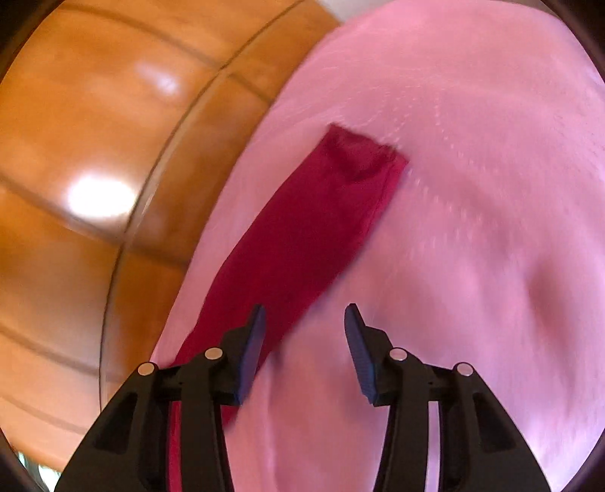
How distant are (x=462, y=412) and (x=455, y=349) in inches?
3.35

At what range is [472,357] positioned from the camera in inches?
4.21

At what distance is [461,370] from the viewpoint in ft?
0.21

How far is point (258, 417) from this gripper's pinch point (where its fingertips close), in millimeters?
128

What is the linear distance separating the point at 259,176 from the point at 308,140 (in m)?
0.09

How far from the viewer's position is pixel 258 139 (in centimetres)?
35.6

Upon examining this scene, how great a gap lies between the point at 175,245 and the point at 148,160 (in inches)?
7.17

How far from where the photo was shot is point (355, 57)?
0.24 meters

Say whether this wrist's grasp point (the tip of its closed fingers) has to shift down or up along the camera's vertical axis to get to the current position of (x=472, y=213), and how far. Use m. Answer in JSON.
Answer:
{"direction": "up", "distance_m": 0.065}

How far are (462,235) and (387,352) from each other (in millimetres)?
109

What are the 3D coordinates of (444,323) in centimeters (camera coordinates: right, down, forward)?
(9.3, 4.5, 12.8)

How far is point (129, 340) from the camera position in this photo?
42.3 centimetres

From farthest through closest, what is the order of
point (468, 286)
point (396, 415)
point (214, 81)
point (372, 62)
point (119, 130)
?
1. point (214, 81)
2. point (119, 130)
3. point (372, 62)
4. point (468, 286)
5. point (396, 415)

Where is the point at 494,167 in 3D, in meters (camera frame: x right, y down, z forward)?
(0.143, -0.064, 0.120)

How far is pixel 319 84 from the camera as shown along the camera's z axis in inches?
11.14

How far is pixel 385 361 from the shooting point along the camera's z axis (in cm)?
7.5

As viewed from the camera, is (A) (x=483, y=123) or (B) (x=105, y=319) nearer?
(A) (x=483, y=123)

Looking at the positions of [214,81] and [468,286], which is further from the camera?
[214,81]

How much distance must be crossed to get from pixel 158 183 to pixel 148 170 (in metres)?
0.04

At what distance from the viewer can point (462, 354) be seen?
112 mm

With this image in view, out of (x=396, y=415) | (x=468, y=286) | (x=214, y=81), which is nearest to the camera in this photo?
(x=396, y=415)

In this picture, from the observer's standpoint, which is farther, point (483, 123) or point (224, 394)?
point (483, 123)

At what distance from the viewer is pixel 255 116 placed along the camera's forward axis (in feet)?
1.40

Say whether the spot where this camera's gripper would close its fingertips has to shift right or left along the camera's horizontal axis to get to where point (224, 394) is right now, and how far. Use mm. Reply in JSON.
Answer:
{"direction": "left", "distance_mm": 27}

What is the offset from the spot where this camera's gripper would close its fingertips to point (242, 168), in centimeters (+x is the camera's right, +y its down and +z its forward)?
(-9.9, -17.6, 23.2)

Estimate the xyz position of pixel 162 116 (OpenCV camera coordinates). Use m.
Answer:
(-0.254, -0.251, 0.318)
